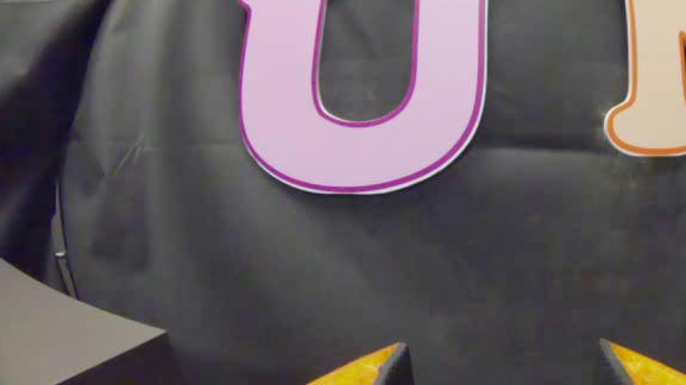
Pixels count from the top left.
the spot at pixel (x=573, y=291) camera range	10 in
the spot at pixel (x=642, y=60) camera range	9 in
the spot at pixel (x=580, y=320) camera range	10 in
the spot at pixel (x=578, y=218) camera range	10 in
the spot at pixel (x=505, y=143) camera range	11 in
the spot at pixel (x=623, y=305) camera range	9 in
